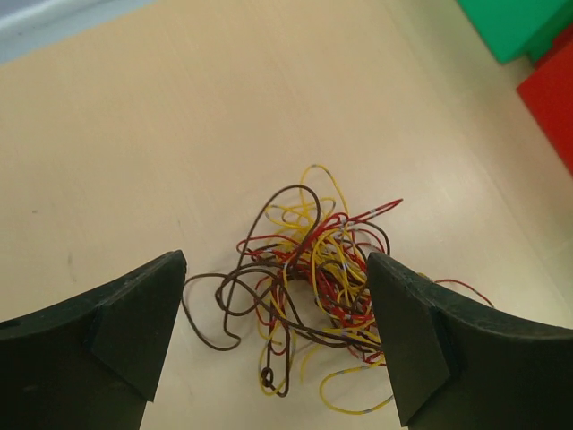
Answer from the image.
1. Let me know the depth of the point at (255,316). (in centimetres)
22.7 cm
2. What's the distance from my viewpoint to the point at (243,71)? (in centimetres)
25.5 cm
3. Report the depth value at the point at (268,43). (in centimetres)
25.9 cm
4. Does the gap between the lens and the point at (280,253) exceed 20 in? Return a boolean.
false
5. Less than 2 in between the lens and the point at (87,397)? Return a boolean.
false
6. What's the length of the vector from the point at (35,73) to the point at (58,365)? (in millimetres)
267 mm
